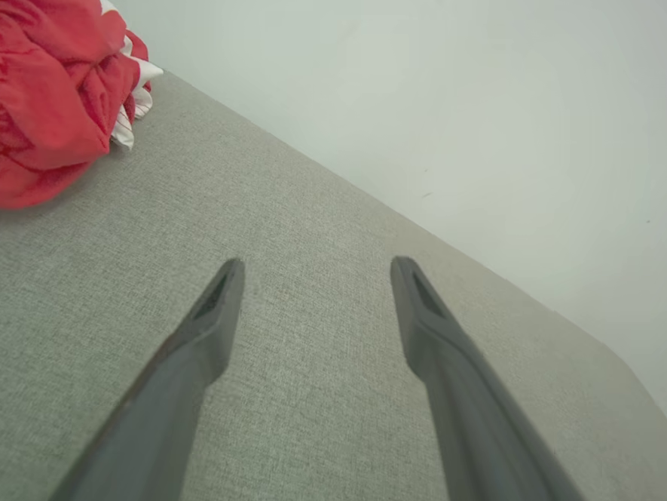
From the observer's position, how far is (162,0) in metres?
0.510

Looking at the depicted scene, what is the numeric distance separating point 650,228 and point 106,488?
0.925 m

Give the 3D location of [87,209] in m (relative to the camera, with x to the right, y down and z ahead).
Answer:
(-0.146, -0.025, 0.206)

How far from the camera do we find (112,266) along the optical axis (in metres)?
0.192

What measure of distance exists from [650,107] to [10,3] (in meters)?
0.799

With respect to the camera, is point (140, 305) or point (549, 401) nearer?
point (140, 305)

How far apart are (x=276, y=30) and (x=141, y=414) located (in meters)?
0.594

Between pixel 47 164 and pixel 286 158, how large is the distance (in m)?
0.274

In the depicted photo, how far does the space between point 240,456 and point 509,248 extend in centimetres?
69.8

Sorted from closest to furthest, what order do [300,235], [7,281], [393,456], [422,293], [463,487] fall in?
[463,487], [422,293], [7,281], [393,456], [300,235]

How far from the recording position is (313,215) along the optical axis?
1.117 feet

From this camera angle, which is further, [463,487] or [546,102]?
[546,102]

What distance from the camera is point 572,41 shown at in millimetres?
543

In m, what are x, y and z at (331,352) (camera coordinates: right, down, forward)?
(-0.002, 0.067, 0.237)

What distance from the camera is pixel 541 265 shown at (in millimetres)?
757

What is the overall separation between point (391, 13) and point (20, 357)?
0.583 meters

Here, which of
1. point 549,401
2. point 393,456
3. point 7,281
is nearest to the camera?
point 7,281

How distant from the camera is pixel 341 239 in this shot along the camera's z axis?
336mm

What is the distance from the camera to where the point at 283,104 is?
0.590 metres

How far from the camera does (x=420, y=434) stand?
0.772ft

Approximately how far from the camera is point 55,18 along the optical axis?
0.171 m

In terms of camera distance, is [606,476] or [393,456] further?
[606,476]

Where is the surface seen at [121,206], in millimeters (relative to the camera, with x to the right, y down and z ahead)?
(-133, -28, 221)
